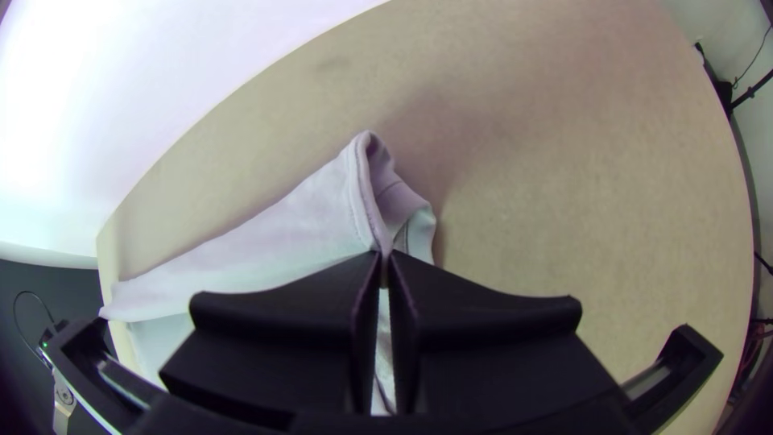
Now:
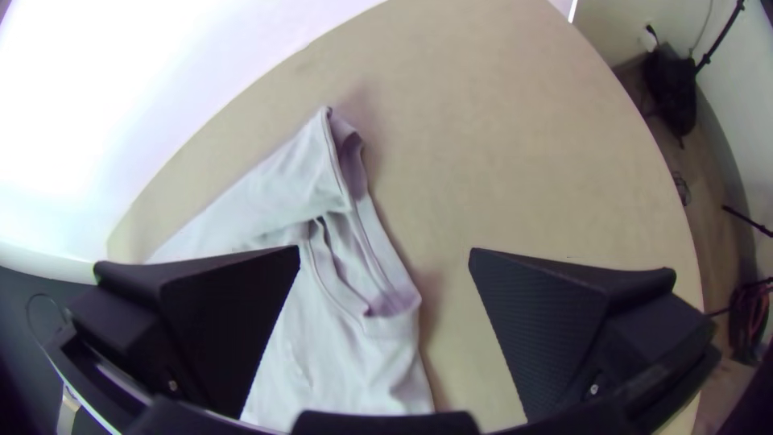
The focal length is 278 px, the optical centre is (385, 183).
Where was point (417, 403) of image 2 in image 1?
out of view
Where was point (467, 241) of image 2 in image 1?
hidden
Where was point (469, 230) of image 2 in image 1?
hidden
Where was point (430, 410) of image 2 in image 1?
out of view
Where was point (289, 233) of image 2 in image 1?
hidden
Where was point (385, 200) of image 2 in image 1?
hidden
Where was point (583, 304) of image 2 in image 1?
on the gripper
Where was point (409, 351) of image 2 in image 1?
out of view
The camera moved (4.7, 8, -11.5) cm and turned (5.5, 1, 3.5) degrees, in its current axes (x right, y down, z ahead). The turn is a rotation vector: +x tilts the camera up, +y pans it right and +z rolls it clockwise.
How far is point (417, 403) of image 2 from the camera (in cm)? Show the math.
Match in image 1: out of view, so can't triangulate
Estimated depth ~ 19.1 cm
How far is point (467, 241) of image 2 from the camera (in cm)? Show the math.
Match in image 1: hidden, so can't triangulate
Estimated depth ~ 21.6 cm
